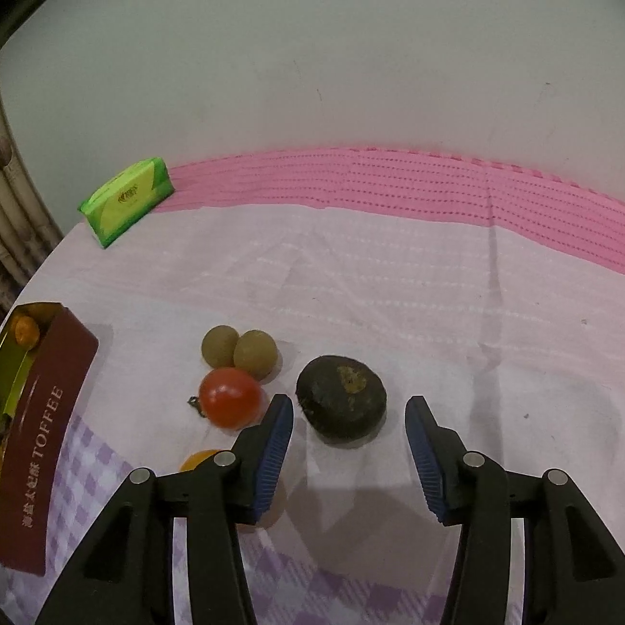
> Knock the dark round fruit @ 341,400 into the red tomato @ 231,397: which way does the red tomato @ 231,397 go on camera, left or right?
left
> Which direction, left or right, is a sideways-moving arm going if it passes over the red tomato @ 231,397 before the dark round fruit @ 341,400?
right
